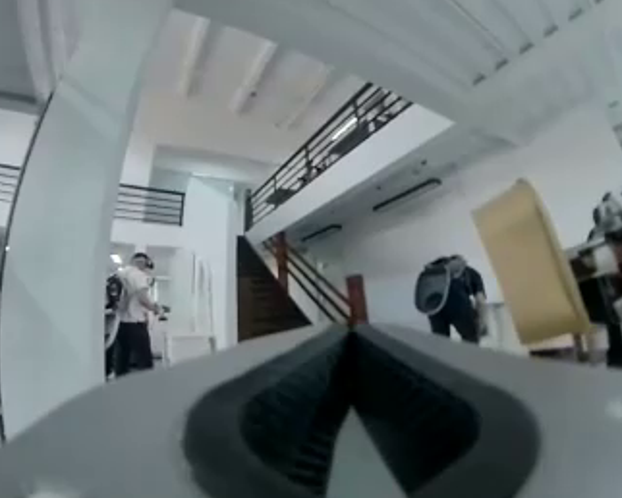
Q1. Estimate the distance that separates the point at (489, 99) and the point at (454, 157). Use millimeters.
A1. 1254 mm

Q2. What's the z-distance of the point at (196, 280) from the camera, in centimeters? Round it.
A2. 357 cm

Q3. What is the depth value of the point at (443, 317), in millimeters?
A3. 2418 mm

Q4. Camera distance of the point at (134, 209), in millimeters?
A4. 4945 mm

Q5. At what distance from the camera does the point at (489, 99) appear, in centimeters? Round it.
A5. 211 cm

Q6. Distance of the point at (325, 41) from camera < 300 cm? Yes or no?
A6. Yes

